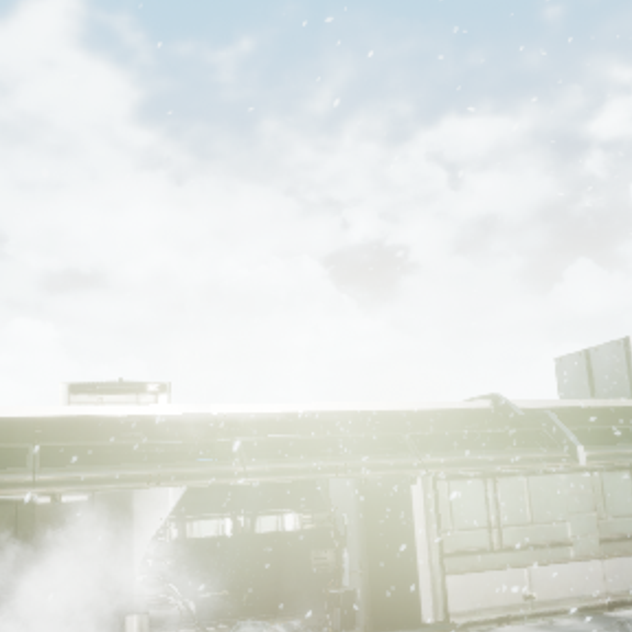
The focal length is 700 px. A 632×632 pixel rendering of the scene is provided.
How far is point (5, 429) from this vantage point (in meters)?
13.1

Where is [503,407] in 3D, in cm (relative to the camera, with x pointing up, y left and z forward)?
(-241, -458, 1729)

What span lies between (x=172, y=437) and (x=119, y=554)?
3396mm

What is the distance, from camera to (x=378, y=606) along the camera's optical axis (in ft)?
40.3

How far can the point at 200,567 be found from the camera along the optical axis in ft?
63.0

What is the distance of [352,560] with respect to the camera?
1184cm

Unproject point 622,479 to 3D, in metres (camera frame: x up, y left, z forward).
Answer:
(-3.57, -6.38, 14.69)

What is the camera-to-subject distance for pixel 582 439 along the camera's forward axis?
2157 cm

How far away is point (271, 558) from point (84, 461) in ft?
20.7

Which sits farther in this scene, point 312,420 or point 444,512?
point 312,420

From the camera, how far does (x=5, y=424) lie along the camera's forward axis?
13.2 m

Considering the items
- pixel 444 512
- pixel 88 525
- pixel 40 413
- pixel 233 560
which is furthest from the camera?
pixel 233 560

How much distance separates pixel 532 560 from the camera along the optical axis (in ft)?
44.1

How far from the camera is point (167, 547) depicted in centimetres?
1900

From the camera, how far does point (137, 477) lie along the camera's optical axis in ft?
38.4

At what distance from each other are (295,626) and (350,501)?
2.53 m

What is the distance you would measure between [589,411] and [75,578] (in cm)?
1329

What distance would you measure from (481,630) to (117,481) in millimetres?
7190

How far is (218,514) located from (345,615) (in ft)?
27.3

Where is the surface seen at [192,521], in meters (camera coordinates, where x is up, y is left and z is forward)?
(-6.03, 3.57, 19.46)

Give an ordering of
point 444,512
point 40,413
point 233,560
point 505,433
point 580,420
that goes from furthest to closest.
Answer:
point 233,560 → point 580,420 → point 505,433 → point 40,413 → point 444,512

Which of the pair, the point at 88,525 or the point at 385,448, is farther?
the point at 385,448

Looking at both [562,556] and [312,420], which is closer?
[562,556]
